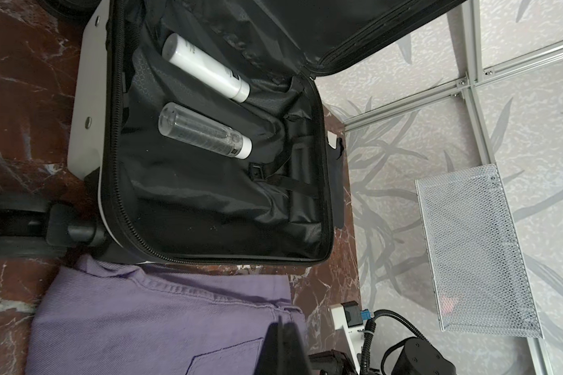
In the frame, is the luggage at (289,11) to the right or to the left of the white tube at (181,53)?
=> right
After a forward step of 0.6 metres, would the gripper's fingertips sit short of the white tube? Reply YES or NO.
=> NO.
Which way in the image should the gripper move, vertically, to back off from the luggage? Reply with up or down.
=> down
